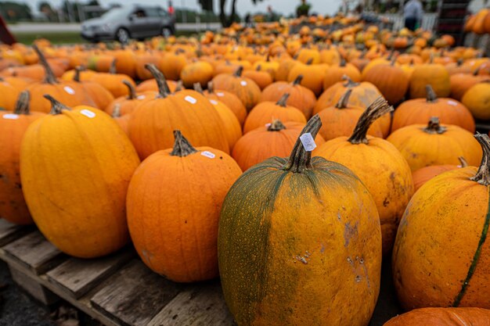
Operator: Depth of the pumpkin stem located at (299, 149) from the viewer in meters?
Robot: Approximately 0.595 m
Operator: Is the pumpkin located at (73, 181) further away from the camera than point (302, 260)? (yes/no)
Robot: Yes
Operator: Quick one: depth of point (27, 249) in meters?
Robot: Approximately 0.910 m
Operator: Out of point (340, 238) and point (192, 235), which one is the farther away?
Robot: Point (192, 235)
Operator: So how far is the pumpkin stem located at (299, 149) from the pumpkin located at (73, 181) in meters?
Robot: Approximately 0.476 m
